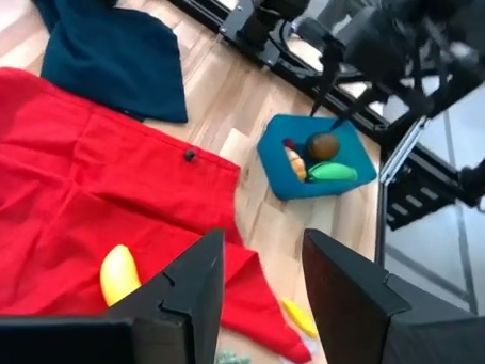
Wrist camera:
Input: From the camera's view, does the yellow toy banana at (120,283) sit to the right or to the left of the red cloth at (39,182)?
Output: Right
Input: Based on this camera view, which vertical direction (up or down) moves the gripper away from the yellow toy banana?
Output: Up
Input: is the yellow toy banana down or up from the red cloth at (39,182) in the photo? one word answer
Output: Down
Input: Looking at this image, if the gripper moves 9.8 centimetres forward, will the fingertips travel beyond the yellow toy banana? Yes or no?
Output: No
